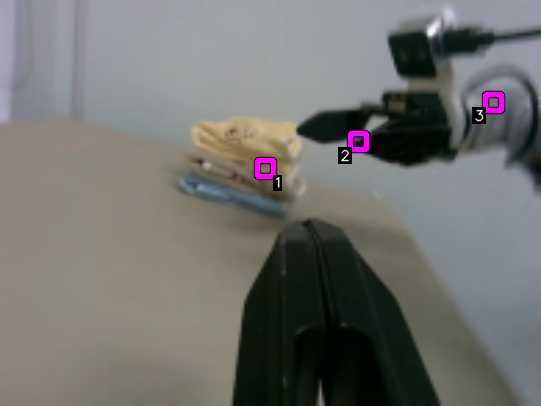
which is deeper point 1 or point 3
point 1

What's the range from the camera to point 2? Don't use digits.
thirty-two centimetres

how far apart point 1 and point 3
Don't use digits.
twenty-nine centimetres

